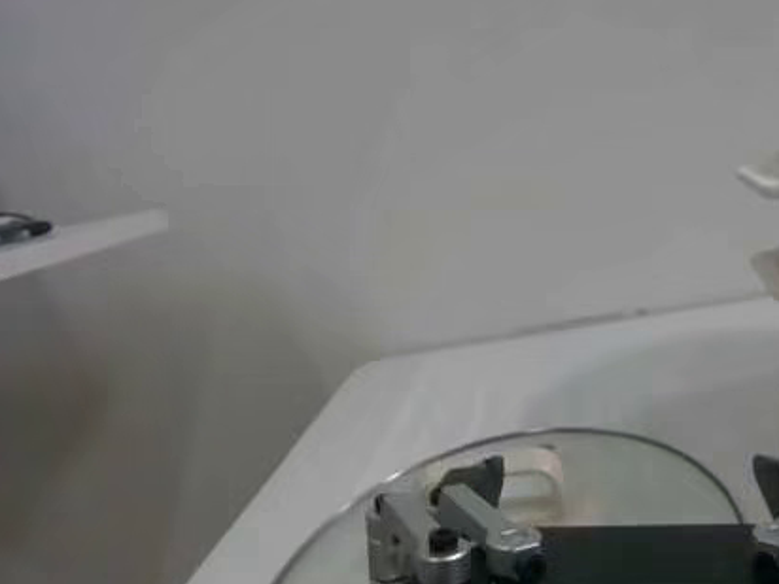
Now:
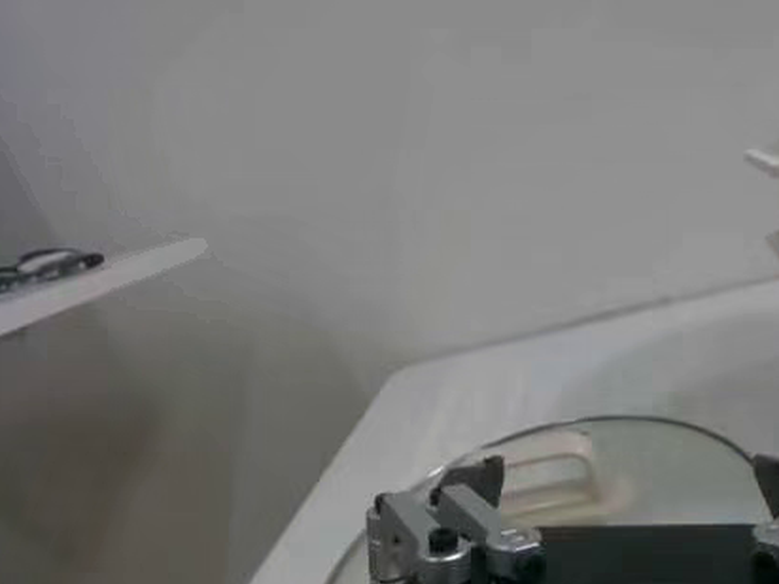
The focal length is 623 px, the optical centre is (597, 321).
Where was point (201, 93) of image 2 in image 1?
[174, 64]
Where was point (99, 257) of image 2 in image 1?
[47, 226]
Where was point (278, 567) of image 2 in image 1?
[218, 570]
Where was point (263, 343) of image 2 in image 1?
[223, 328]
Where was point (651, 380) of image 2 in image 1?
[623, 395]
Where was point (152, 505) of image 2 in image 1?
[91, 490]
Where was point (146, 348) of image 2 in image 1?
[96, 325]
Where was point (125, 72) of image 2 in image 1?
[93, 34]
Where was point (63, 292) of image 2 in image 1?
[3, 262]
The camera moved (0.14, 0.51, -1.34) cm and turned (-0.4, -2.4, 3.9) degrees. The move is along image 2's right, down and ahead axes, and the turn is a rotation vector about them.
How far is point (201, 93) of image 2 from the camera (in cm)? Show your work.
Same point in image 1: (174, 64)
Lens distortion: small
With the camera's turn undone = (174, 64) rotated by (0.4, 2.4, -3.9) degrees = (194, 94)
Disparity in x = 194 - 201 = -7 px, too small to triangulate
Depth by eye ≈ 64.1 cm
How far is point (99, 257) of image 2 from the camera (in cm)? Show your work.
Same point in image 1: (47, 226)
Lens distortion: too large to triangulate
Depth by eye ≈ 56.2 cm
